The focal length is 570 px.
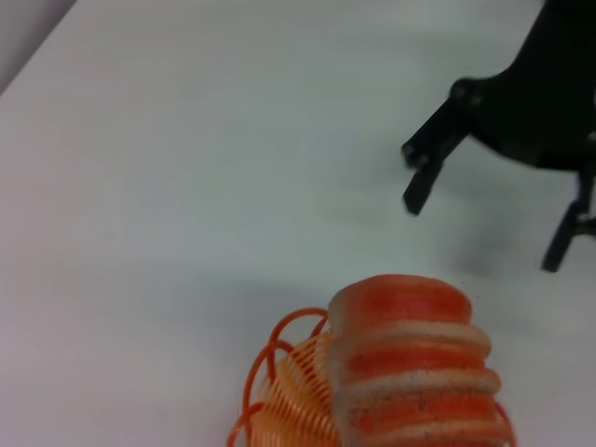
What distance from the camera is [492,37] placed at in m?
0.539

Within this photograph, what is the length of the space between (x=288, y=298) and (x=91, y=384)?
120 mm

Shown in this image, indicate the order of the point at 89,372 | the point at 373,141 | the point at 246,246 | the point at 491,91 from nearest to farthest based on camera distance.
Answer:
1. the point at 491,91
2. the point at 89,372
3. the point at 246,246
4. the point at 373,141

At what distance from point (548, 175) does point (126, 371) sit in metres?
0.316

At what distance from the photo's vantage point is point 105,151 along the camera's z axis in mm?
441

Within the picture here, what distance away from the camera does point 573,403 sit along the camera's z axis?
0.985 feet

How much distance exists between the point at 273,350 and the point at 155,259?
4.50 inches

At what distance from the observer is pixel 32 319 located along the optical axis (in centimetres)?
34.0

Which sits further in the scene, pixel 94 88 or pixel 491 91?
pixel 94 88

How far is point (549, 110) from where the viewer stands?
264mm

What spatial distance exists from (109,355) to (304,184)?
0.580 ft

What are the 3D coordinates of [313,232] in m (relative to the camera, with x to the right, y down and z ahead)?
(0.015, 0.004, 0.382)

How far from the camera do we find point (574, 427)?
29.2cm

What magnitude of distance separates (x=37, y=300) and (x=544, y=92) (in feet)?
0.997

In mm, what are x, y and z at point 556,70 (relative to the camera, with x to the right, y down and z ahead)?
(122, -72, 265)

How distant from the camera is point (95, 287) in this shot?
1.165 feet

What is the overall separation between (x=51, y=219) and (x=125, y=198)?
0.050m

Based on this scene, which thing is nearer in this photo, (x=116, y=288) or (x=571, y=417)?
(x=571, y=417)

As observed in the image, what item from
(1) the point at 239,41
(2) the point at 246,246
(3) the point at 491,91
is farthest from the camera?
(1) the point at 239,41

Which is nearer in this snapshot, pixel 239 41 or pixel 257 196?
pixel 257 196

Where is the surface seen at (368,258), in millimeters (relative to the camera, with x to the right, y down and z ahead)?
(49, 21, 366)

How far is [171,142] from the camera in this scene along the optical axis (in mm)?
447

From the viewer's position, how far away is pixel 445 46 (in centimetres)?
53.1
